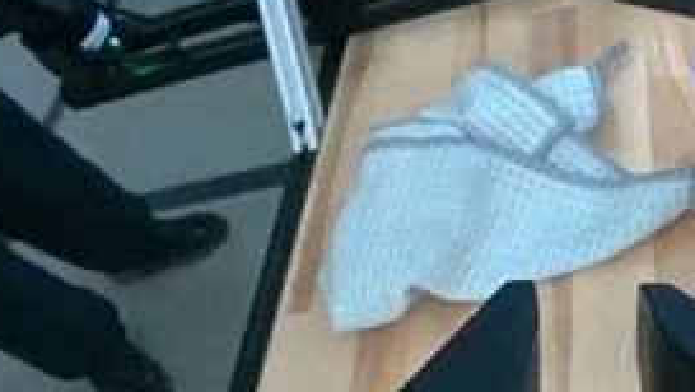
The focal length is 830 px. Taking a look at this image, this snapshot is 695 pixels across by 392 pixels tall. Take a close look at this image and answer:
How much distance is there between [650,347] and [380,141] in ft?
1.31

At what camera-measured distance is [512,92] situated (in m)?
0.47

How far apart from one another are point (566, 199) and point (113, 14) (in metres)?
0.48

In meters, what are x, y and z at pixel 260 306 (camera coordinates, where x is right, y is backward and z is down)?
(-0.049, -0.533, 0.068)

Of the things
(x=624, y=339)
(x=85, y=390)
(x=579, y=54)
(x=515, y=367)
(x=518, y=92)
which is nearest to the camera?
(x=515, y=367)

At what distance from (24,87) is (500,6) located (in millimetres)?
2566

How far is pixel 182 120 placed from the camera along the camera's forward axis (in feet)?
7.57

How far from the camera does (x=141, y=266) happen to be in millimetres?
1927

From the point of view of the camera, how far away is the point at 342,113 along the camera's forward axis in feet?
1.99

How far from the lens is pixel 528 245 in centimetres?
44.0

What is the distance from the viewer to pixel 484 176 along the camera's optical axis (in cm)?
45.5

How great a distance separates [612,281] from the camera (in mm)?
411

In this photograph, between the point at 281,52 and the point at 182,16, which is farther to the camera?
the point at 182,16

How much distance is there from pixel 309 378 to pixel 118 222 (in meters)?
1.36

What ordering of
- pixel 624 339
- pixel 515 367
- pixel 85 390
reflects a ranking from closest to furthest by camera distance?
pixel 515 367
pixel 624 339
pixel 85 390

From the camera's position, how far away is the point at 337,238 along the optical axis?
0.47m

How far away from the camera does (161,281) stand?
1959 mm

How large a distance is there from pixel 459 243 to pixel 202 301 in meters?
1.47

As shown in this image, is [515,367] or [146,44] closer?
[515,367]

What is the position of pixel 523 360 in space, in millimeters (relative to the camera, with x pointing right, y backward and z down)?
(17, -80, 16)

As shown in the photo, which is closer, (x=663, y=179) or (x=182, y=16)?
(x=663, y=179)

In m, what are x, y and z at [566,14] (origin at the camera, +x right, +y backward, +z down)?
(0.148, -0.545, -0.124)

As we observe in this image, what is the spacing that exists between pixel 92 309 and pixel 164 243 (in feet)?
0.83
